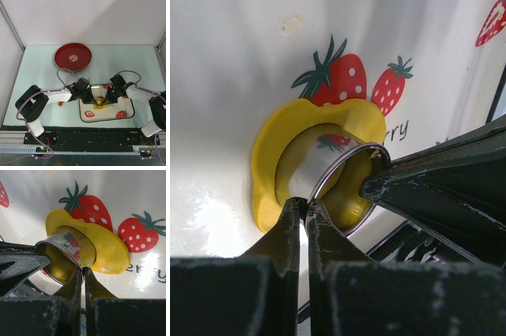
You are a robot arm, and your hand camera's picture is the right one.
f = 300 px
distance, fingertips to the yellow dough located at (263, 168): 2.8 centimetres
